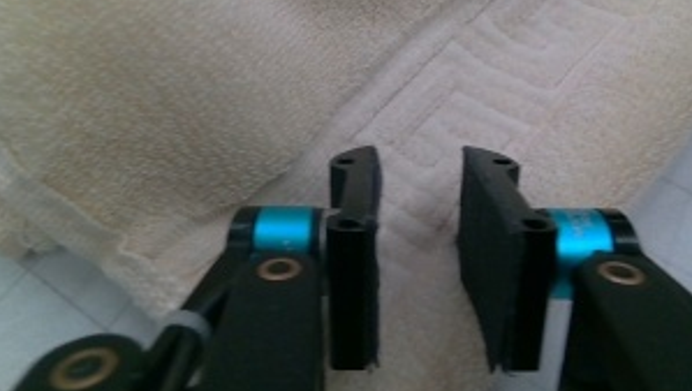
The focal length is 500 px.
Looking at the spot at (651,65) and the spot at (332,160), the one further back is the spot at (651,65).
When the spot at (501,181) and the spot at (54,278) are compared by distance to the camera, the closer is the spot at (501,181).
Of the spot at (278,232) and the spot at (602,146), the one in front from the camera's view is the spot at (278,232).
